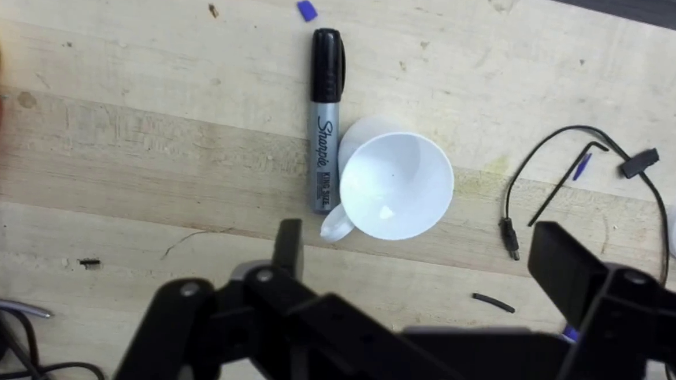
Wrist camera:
Next: the hex key at (548,202) or the marker at (324,127), which is closer to the camera? -> The marker.
Next: the point at (7,343) or the point at (270,6), which is closer to the camera? -> The point at (270,6).
How far are the marker at (324,127) and the hex key at (548,202) from each other? A rough figure will do. -> 21cm.
Can you tell how far the cup at (397,184) is from the camera? A rough figure will do. -> 34cm.
How far is the point at (248,67) from where the picture was taken? A rough figure will do. -> 31cm.
